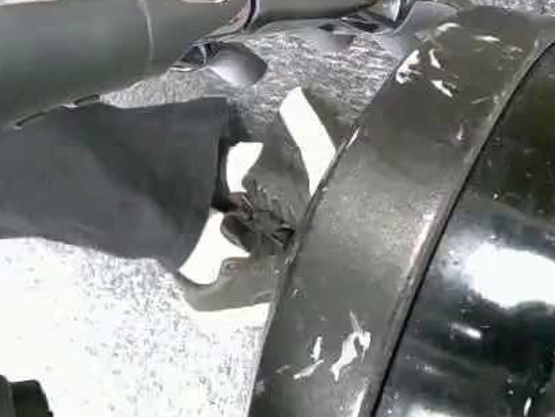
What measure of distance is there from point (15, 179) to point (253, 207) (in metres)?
0.28

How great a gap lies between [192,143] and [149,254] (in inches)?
6.16

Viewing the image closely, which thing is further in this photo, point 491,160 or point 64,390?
point 64,390

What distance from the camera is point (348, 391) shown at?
7.3 centimetres

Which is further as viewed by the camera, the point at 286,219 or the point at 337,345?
the point at 286,219

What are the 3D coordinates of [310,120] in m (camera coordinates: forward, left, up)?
(0.728, -0.042, 0.111)

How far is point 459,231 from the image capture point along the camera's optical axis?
0.07m

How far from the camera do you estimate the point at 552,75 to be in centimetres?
8.3

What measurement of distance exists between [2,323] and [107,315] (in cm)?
32.9

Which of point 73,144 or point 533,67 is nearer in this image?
point 533,67

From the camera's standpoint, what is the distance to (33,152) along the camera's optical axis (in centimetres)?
70.8

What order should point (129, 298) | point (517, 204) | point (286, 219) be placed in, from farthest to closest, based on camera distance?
point (129, 298) → point (286, 219) → point (517, 204)

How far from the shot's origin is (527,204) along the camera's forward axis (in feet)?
0.23

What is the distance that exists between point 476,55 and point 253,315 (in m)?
0.74

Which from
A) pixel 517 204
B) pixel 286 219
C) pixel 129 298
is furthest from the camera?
pixel 129 298

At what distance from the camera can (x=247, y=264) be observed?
0.73 meters

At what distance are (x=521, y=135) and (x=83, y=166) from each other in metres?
0.70

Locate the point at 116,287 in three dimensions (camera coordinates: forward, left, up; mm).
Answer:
(1118, 296, -146)

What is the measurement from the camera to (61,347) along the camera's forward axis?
120.6 centimetres

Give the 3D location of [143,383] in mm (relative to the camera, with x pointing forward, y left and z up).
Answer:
(1082, 238, -315)

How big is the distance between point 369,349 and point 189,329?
38.44 inches

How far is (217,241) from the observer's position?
743 mm

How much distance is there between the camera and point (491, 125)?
0.07 m
